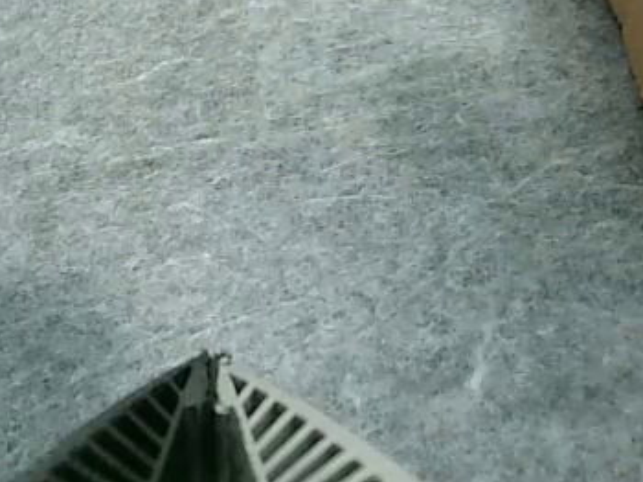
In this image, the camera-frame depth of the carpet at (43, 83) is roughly 21 centimeters.
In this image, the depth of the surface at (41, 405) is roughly 19 centimeters.
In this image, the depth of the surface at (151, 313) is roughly 19 centimeters.
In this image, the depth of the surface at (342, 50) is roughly 22 centimeters.
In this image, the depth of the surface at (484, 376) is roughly 19 centimeters.
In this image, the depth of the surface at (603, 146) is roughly 21 centimeters.
